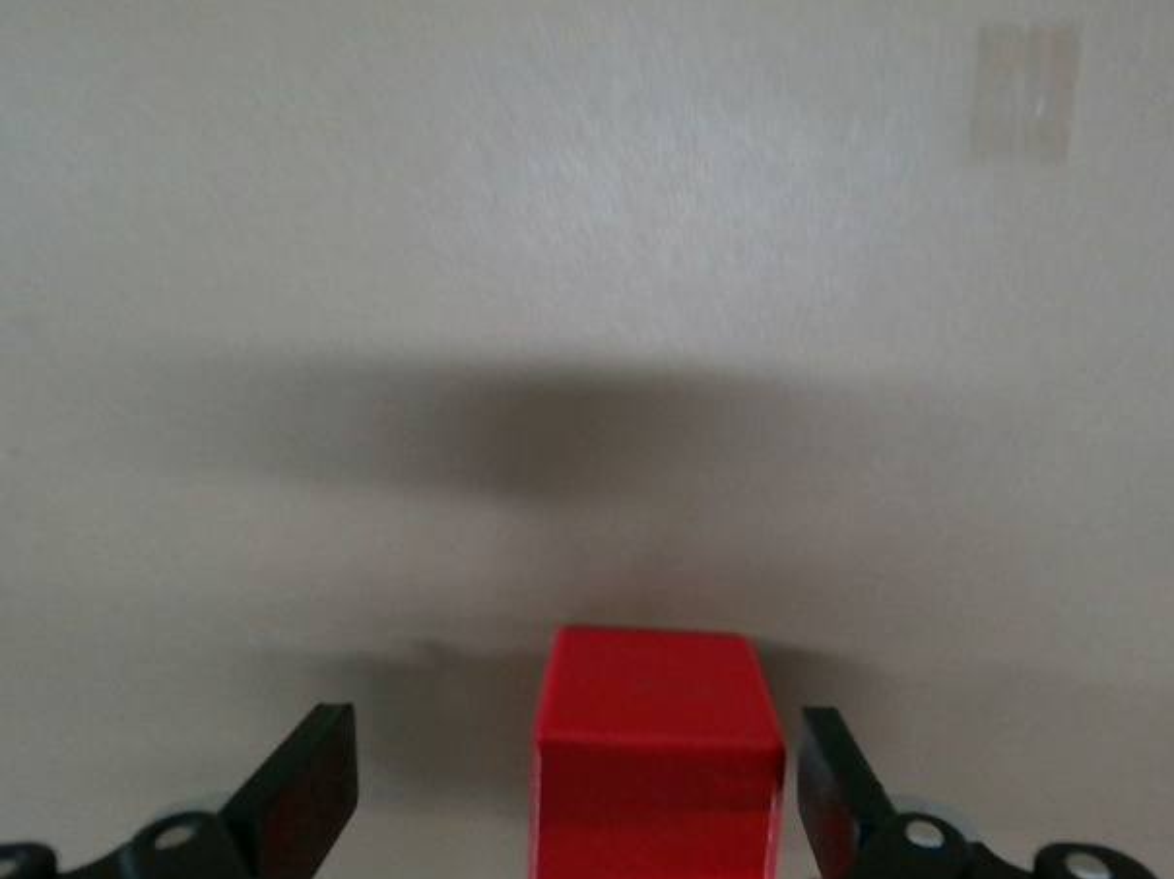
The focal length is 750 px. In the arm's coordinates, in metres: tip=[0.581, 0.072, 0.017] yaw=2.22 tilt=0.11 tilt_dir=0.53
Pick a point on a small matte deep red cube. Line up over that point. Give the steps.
Small matte deep red cube: at (658, 763)
Where the gripper would land: (579, 723)
Error right in the picture ≈ 0.017 m
Error up in the picture ≈ 0.002 m
Picture right, in the arm's axes = (cos(yaw), sin(yaw)) = (cos(2.22), sin(2.22)) = (-0.605, 0.797)
Picture up, in the arm's axes = (-sin(yaw), cos(yaw)) = (-0.797, -0.605)
Move = error right · picture right + error up · picture up = 0.017 · (-0.605, 0.797) + 0.002 · (-0.797, -0.605) = (-0.012, 0.012) m
Target = tip + move = (0.581, 0.072) + (-0.012, 0.012) = (0.569, 0.084) m
Distance to move = √((-0.012)² + 0.012²) = 0.017 m
Lined up to begin with (within 0.02 m)? 0.017 < 0.02, so yes
